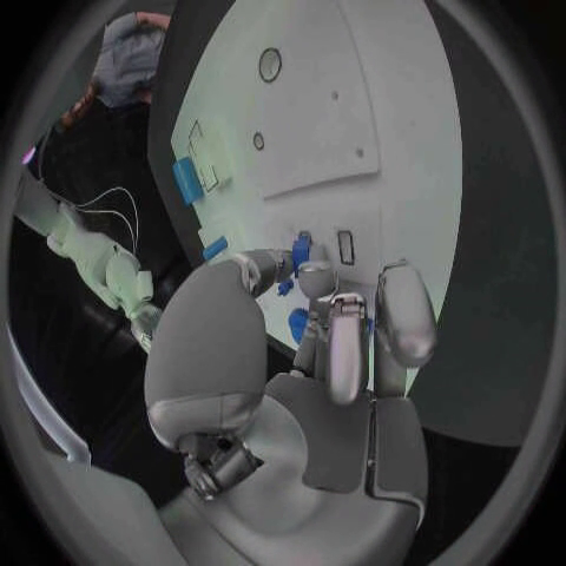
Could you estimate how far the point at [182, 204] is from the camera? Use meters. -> Somewhere near 0.323 m.
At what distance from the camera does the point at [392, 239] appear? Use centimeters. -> The point at [392, 239] sits about 9.5 cm away.
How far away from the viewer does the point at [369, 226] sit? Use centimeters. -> Around 9.8 cm.
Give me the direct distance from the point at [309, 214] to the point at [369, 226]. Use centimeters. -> It comes to 5.0 cm.
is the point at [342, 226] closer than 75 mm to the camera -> no
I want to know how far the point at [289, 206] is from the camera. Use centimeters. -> That's 13.8 cm.
